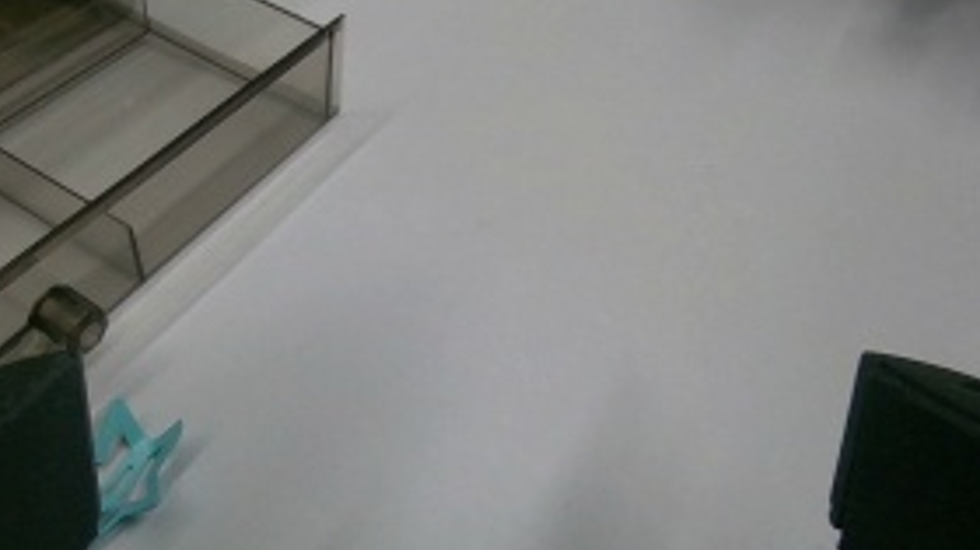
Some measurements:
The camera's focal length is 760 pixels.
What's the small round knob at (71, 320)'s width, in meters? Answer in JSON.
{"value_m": 0.014}

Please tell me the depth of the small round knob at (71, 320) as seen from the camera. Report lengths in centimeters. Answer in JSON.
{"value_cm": 14.2}

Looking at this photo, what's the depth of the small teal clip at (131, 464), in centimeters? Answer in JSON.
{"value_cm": 14.6}

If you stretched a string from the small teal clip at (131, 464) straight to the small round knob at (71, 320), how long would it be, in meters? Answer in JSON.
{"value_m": 0.029}

